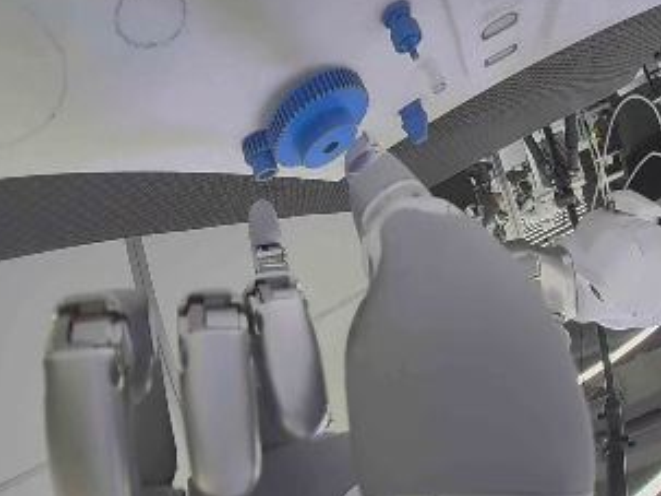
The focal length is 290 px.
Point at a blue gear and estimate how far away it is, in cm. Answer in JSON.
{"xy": [317, 121], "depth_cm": 15.6}
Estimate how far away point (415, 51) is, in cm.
12.0
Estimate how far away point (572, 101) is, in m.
0.371
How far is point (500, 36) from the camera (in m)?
0.144
